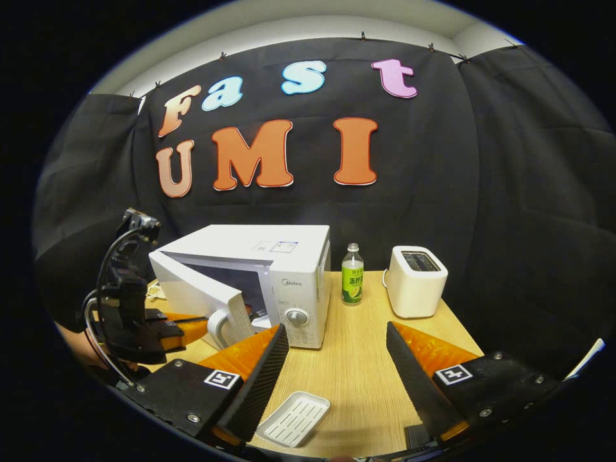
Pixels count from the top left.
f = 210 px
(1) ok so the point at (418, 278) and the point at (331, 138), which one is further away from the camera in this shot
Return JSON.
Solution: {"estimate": "point at (331, 138)"}
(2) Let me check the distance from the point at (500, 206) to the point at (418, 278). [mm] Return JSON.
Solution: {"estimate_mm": 520}
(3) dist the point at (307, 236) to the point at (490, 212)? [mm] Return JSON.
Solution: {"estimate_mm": 712}
